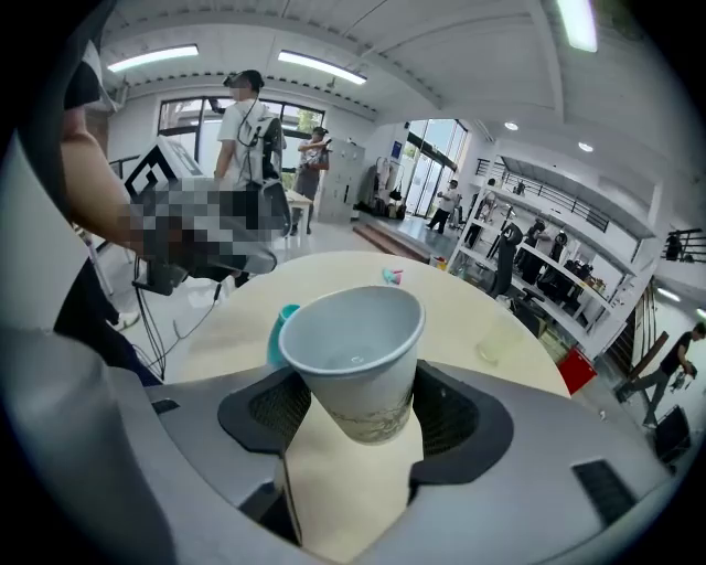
<question>distance from point (x=357, y=215) to point (x=291, y=146)? Measure in metres.</question>
<answer>roughly 2.39 m</answer>
<question>distance from point (x=384, y=220) to point (x=362, y=255)? Measure in metres.</question>
<answer>roughly 3.77 m</answer>
<question>distance from point (x=330, y=432) to point (x=348, y=190)? Measure in metres.</question>
<answer>roughly 4.13 m</answer>
<question>How much further from the camera does point (x=384, y=220) appear to be than point (x=255, y=269)? Measure in metres.</question>
<answer>roughly 3.92 m</answer>
